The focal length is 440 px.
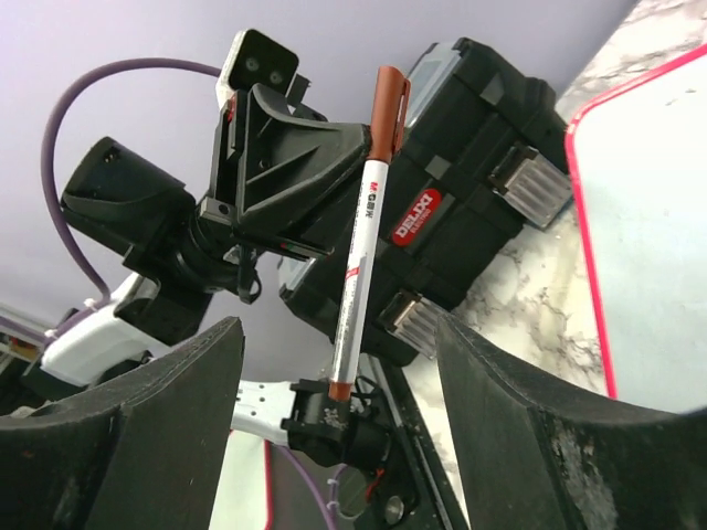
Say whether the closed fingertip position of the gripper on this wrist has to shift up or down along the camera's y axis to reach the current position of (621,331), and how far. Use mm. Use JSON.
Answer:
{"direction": "down", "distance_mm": 22}

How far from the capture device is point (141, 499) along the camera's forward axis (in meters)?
0.07

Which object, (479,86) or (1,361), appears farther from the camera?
(1,361)

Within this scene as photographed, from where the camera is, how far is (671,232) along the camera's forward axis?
254 millimetres

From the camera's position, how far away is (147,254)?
0.30 m

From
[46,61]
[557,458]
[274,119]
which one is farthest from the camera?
[46,61]

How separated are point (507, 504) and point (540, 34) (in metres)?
0.76

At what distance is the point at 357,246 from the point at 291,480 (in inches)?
26.45

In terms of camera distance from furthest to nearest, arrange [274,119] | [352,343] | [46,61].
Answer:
[46,61] → [274,119] → [352,343]

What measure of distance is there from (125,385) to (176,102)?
0.64 m

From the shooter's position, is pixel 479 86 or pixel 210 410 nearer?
pixel 210 410

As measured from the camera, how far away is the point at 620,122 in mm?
277

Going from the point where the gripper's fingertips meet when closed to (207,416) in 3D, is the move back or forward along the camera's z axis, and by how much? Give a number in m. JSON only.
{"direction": "back", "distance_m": 0.042}

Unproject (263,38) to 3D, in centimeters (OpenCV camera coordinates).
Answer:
(-6.1, -15.1, 28.3)

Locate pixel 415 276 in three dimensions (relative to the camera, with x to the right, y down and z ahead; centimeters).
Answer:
(7.4, 1.1, 54.2)

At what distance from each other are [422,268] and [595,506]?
48.3 cm

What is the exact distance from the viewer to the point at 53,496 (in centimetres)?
5.7

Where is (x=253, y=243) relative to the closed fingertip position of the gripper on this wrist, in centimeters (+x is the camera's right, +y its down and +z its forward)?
(-5.0, -3.3, 8.9)

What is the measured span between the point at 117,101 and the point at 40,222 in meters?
0.23

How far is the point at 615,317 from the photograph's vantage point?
0.921ft

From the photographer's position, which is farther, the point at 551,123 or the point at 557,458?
the point at 551,123

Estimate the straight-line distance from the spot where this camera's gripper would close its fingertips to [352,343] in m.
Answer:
0.03

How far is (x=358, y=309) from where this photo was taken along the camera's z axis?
0.18m

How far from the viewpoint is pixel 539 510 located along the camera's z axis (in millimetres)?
75

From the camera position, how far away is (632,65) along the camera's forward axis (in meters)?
0.56

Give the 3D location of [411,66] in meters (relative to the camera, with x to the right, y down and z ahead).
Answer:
(0.083, -0.303, 0.652)

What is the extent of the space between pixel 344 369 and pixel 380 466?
1.407ft
